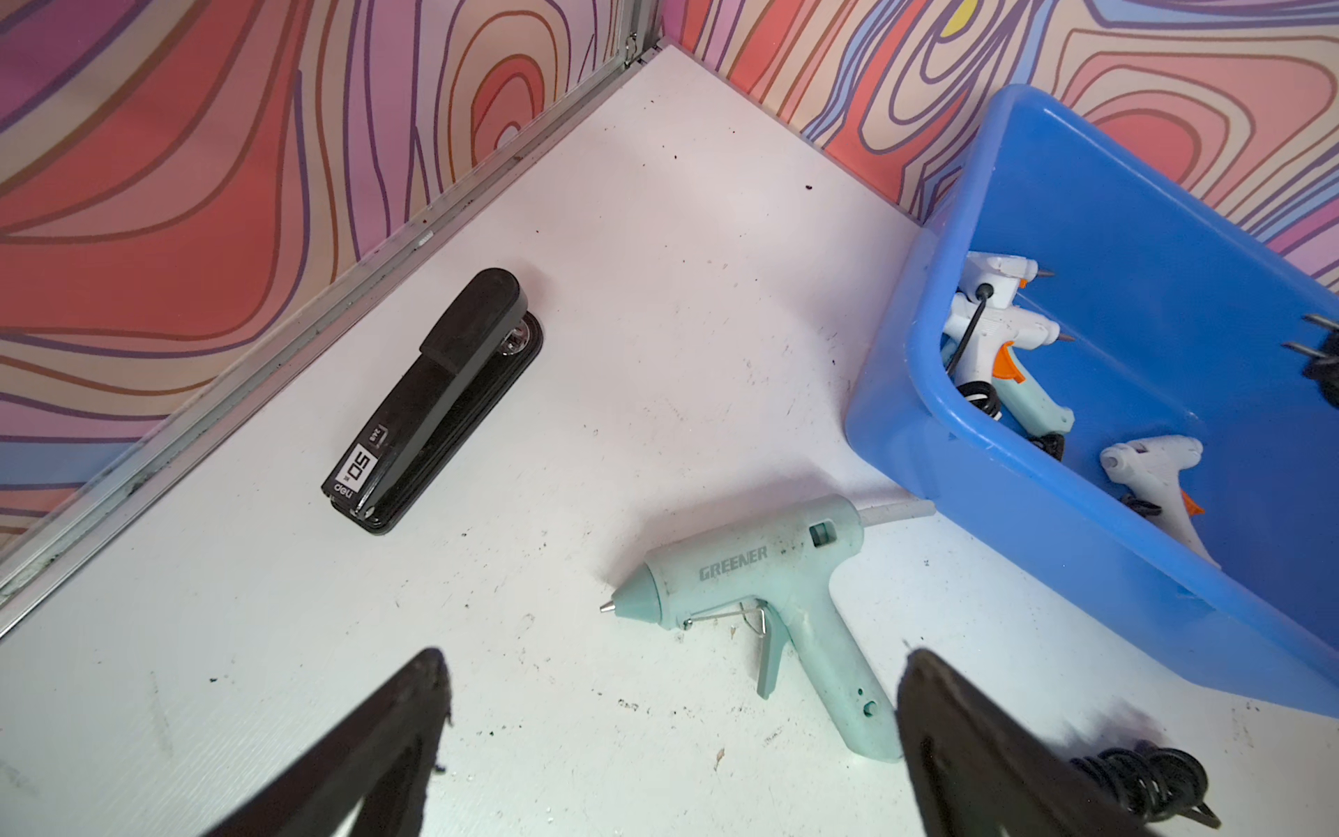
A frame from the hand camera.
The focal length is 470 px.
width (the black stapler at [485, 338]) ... 5.2 cm
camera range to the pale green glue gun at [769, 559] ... 27.4 cm
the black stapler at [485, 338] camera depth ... 25.8 cm
